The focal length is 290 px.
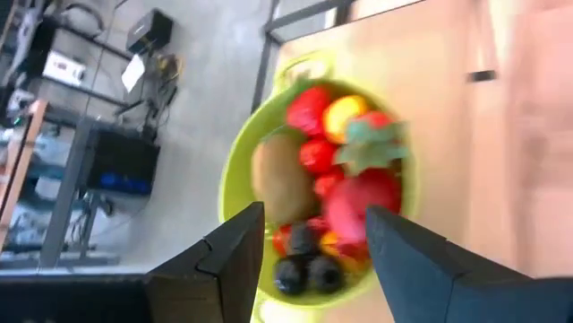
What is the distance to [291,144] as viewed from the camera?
0.692ft

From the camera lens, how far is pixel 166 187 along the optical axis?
2.40 meters

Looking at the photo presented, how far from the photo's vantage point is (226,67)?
88.42 inches

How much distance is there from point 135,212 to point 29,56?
1489 millimetres

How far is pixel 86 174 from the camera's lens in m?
2.14

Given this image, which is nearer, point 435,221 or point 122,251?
point 435,221

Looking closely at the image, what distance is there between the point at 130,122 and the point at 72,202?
1.03m

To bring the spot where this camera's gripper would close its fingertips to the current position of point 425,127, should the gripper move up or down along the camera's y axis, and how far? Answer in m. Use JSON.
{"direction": "up", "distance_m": 0.047}

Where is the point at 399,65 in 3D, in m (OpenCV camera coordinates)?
(0.094, -0.083, 0.244)

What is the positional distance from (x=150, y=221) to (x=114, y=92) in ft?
5.60

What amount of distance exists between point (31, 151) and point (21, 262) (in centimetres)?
85.5

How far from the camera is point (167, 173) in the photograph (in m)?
2.43

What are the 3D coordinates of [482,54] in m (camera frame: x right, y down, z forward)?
(0.228, -0.130, 0.340)

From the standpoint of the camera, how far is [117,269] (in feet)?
8.51

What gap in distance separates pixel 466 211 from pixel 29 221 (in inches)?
126.05

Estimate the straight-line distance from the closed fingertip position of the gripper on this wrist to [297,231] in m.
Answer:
0.09

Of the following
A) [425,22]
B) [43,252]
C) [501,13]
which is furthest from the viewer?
[43,252]

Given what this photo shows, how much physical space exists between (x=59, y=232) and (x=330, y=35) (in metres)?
2.74

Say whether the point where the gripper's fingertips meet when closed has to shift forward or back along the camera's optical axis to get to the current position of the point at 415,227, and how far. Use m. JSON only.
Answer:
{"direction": "back", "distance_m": 0.026}

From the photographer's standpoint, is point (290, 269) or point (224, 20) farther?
point (224, 20)

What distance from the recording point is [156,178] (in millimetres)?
2535

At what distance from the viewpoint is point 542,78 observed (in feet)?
0.98

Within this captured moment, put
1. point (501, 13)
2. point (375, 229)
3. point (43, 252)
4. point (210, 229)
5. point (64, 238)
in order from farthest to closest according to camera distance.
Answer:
point (64, 238) → point (43, 252) → point (210, 229) → point (501, 13) → point (375, 229)

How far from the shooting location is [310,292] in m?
0.18

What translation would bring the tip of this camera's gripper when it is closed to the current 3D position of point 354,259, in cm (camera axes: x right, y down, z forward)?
(2.7, 3.6, 5.8)

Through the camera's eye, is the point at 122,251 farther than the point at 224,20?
Yes

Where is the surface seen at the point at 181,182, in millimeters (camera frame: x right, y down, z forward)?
(-848, 143, 2279)
